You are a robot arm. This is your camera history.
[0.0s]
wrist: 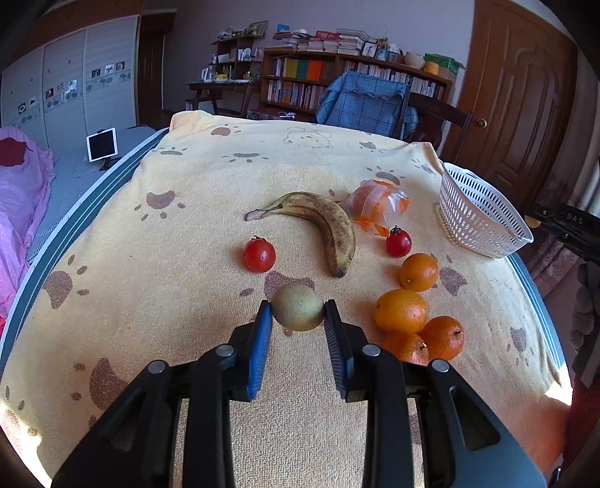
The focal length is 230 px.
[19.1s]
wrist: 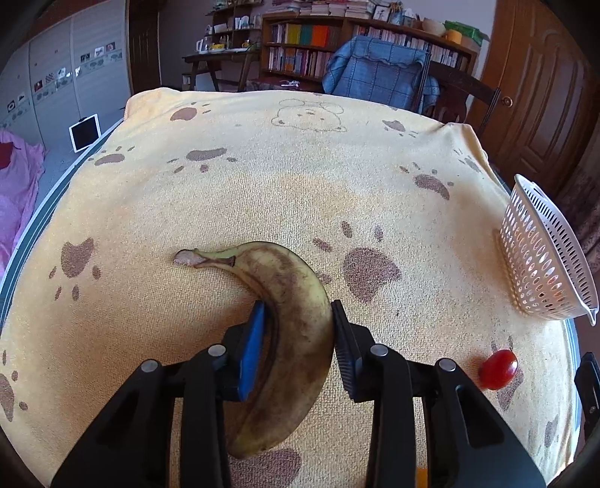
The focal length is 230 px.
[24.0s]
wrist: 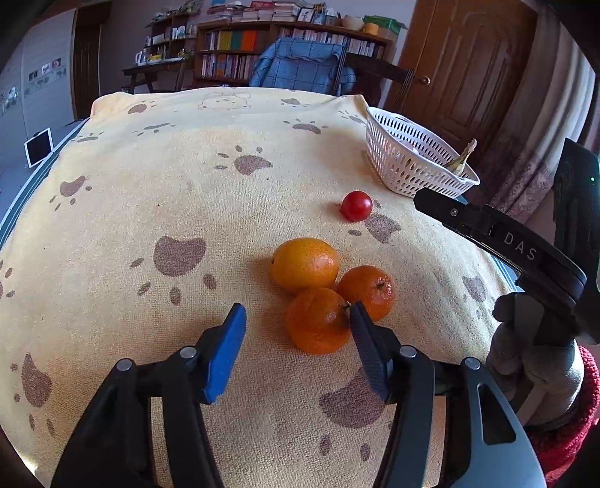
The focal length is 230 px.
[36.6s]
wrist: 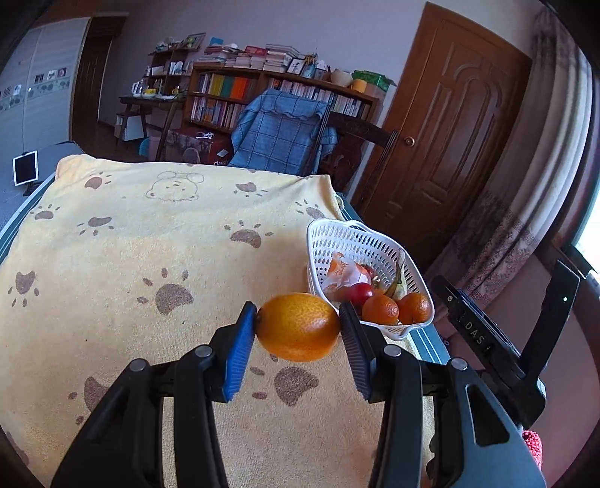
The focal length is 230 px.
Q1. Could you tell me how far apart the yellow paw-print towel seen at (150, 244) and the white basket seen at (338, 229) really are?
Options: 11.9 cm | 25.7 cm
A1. 25.7 cm

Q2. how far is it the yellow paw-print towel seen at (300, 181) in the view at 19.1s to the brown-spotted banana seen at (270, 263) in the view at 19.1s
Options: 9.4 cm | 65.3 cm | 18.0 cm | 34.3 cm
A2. 9.4 cm

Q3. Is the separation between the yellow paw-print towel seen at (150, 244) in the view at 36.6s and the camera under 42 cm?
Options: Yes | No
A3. Yes

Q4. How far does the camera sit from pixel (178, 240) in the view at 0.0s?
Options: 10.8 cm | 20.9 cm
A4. 20.9 cm

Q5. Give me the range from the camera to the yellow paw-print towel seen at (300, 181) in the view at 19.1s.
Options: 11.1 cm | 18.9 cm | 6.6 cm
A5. 18.9 cm

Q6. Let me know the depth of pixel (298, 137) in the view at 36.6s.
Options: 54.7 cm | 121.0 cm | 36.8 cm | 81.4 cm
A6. 121.0 cm

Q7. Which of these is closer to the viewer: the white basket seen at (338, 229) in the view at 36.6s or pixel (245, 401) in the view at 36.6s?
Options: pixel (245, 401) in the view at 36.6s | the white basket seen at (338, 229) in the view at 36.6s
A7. pixel (245, 401) in the view at 36.6s

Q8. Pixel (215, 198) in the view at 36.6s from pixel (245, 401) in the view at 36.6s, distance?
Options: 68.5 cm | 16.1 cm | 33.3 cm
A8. 33.3 cm

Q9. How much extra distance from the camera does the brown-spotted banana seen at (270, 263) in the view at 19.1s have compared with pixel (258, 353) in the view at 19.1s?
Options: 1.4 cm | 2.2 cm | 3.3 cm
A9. 3.3 cm

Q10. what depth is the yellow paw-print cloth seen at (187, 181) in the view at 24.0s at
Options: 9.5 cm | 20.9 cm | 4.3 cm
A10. 20.9 cm

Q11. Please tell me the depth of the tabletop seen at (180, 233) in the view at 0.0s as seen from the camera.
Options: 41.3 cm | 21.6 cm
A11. 21.6 cm

